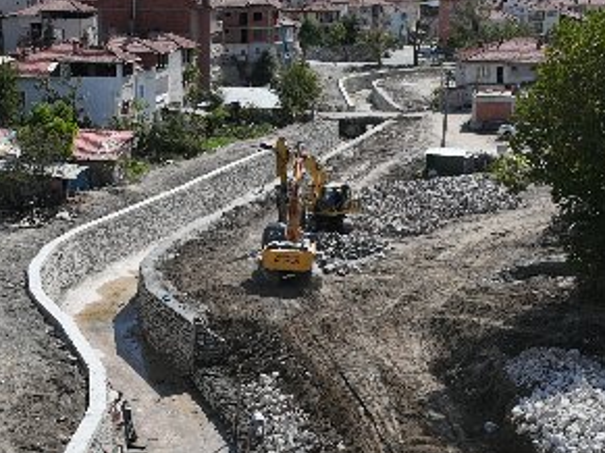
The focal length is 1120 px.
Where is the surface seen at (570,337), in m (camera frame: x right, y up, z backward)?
(5.73, -2.40, -24.36)

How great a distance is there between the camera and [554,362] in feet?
75.1

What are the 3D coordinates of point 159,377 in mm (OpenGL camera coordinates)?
(-3477, -3650, -26824)

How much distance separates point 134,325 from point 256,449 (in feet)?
30.6

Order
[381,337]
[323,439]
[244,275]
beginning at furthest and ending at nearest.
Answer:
[244,275], [381,337], [323,439]

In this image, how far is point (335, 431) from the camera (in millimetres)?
21609

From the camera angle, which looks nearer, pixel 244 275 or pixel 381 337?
pixel 381 337

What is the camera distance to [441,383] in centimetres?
2382

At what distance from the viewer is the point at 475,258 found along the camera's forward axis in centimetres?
3319

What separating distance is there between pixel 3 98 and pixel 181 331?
25.6 metres

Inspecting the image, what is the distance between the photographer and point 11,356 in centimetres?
2456

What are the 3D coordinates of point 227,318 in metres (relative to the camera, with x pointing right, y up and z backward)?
(-1.86, -2.29, -27.54)

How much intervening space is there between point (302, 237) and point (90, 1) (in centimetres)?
4482

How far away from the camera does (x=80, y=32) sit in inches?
2582

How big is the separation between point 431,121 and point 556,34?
3516 cm

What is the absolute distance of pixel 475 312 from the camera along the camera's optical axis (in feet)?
90.0

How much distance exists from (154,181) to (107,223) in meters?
7.68

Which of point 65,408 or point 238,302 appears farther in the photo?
point 238,302

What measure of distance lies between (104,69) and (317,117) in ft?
53.1

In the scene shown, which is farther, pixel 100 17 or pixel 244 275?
pixel 100 17

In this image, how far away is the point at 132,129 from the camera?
4859cm

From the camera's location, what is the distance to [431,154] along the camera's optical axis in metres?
49.3

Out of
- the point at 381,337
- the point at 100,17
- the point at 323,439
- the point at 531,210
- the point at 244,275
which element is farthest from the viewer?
the point at 100,17
